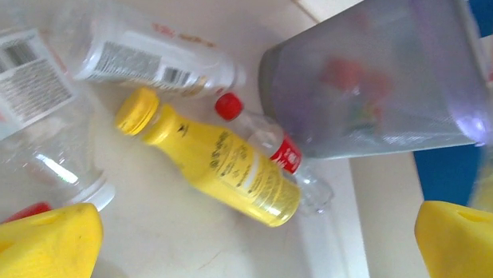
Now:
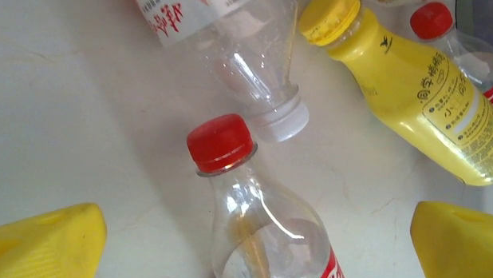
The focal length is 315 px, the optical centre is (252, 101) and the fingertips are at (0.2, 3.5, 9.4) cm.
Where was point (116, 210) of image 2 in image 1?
out of view
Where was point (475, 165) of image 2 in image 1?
[268, 210]
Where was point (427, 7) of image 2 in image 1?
[224, 96]
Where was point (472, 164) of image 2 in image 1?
[266, 209]
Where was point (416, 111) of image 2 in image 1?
[212, 176]
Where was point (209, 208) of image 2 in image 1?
out of view
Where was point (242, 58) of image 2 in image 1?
[45, 157]
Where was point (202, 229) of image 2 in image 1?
out of view
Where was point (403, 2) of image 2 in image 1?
[202, 95]
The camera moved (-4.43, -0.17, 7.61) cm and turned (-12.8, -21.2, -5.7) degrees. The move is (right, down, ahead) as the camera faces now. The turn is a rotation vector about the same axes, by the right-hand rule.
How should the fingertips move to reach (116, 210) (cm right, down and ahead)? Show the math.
In image 1: out of view, so can't triangulate
Depth by eye ≈ 15.5 cm
Right of the camera = (x − centre x) × depth / focal length = (116 − 252) × 15.5 / 315 = -6.7 cm
Down from the camera = (y − centre y) × depth / focal length = (210 − 101) × 15.5 / 315 = 5.4 cm
Offset = (right, down, depth) − fingertips = (-6.7, 5.4, 15.5) − (0.2, 3.5, 9.4) = (-6.9, 1.9, 6.1) cm
If I closed now, would that point be between the fingertips? no
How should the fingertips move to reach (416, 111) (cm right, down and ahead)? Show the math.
In image 1: (212, 176)
Lens distortion: small
Without the rotation = (212, 176) rotated by (12.8, 21.2, 5.7) degrees = (326, 106)
Shift in x = 326 − 416 = -90 px
Pixels from centre = 326 − 252 = 74 px
Depth = (focal length × move right − pixels from centre × move ahead) / shift = (315 × (-4.43) − 74 × 7.61) / (-90) = (-1395.45 − 563.14) / (-90) = -1958.59 / (-90) = 21.8 cm
Right of the camera ≈ 11.5 cm
Down from the camera ≈ 0.7 cm
Offset = (right, down, depth) − fingertips = (11.5, 0.7, 21.8) − (0.2, 3.5, 9.4) = (11.3, -2.8, 12.4) cm
If I closed now, would that point be between the fingertips? no
